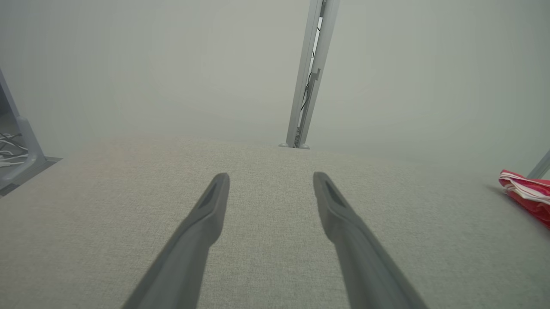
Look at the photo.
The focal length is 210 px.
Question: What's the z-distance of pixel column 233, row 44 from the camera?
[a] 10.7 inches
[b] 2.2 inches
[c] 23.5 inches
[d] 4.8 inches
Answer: c

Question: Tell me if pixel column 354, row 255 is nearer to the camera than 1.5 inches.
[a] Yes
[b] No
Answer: b

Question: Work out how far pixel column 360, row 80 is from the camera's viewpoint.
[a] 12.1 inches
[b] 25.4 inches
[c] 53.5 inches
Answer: b

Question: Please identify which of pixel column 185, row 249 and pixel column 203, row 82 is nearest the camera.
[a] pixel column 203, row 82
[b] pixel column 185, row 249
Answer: b

